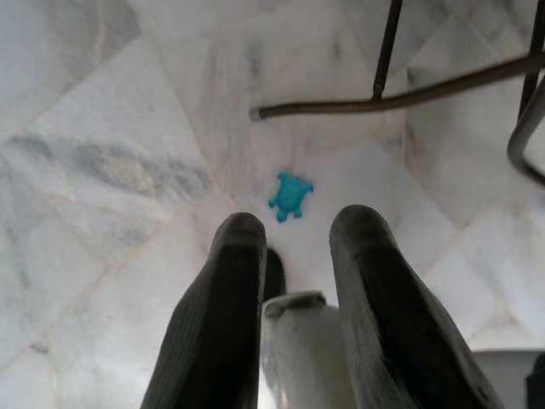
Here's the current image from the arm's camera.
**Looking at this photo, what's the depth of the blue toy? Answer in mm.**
649

